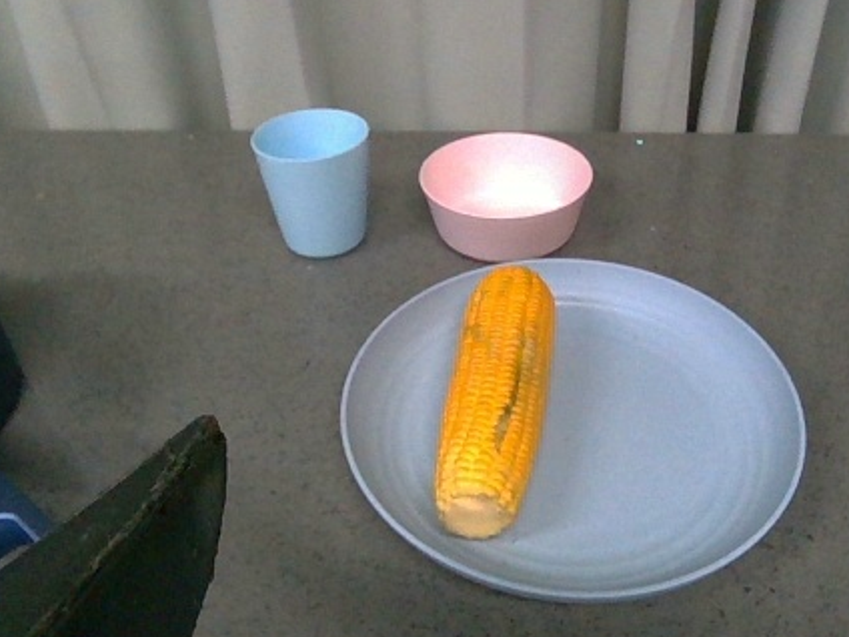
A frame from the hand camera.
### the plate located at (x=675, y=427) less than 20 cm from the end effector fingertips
No.

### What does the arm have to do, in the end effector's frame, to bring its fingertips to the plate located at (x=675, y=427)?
8.8 cm right / 21.2 cm down / 23.5 cm forward.

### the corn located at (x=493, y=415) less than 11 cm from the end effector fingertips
No.

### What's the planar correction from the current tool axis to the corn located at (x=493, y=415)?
0.6 cm left / 17.2 cm down.

